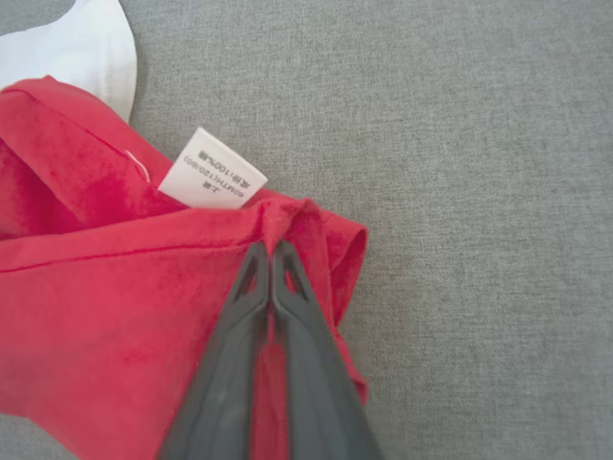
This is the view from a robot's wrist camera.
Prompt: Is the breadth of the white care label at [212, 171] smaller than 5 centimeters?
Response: yes

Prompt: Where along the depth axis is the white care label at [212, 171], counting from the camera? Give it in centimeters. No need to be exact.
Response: 11 centimeters

